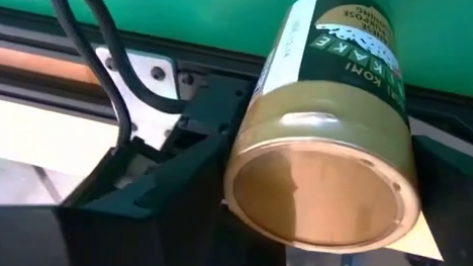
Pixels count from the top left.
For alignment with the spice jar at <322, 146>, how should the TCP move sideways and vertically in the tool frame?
Go 0.001 metres right and 0.015 metres up.
